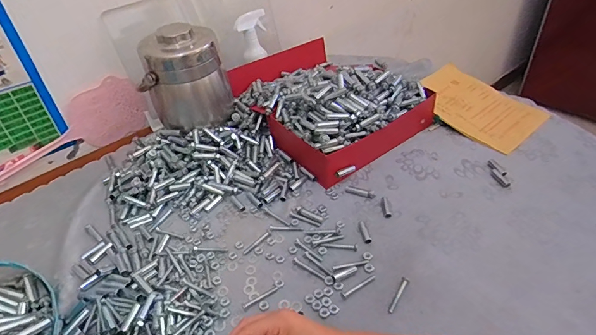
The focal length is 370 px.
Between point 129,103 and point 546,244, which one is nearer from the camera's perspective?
point 546,244

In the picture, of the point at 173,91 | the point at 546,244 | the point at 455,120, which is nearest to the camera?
the point at 546,244

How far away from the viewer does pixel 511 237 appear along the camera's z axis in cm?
57.2

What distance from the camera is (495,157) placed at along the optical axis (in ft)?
2.319

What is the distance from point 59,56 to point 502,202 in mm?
861

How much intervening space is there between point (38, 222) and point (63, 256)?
5.19 inches

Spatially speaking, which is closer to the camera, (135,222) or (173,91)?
(135,222)

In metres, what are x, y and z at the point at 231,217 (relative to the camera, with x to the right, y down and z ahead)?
(-0.116, 0.088, 0.652)

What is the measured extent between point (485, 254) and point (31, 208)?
80.6cm

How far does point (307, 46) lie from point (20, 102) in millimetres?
646

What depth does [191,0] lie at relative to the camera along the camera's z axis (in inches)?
34.21

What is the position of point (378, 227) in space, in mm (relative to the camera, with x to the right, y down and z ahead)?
(131, 98, 604)

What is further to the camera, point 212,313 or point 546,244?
point 546,244

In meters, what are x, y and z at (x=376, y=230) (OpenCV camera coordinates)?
(0.127, 0.101, 0.600)

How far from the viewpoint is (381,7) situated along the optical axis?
1.435 m

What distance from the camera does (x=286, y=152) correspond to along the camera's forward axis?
0.747m

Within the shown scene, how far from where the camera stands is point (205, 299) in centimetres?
52.1

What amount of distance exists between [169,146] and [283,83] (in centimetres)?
27.9

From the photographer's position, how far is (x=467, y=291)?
0.512 meters

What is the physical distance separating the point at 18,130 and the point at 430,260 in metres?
0.798

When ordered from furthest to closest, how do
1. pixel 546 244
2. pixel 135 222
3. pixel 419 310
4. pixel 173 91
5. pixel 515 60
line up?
1. pixel 515 60
2. pixel 173 91
3. pixel 135 222
4. pixel 546 244
5. pixel 419 310

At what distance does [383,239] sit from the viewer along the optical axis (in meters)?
0.583

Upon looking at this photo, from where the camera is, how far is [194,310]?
507 millimetres
